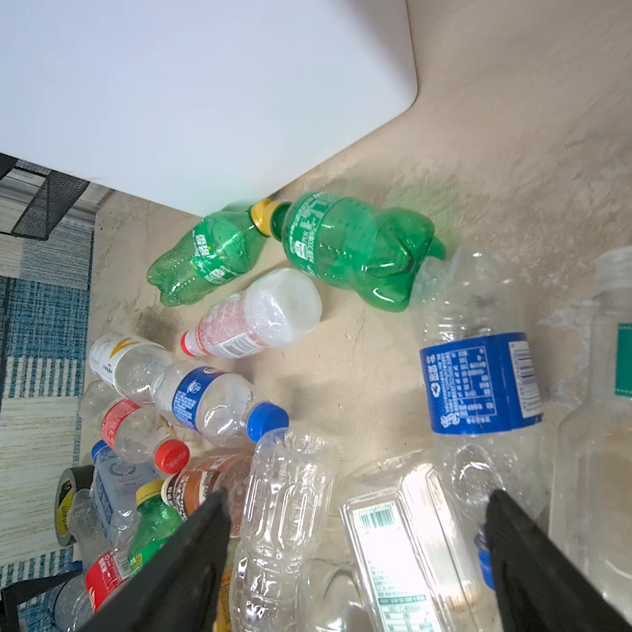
remaining stroke from the fingertips to the bin located at (131,82) - 20.1 cm
the bin located at (131,82) horizontal side vs hand - left
the bin located at (131,82) up/down offset (gripper frame) - 10.8 cm up
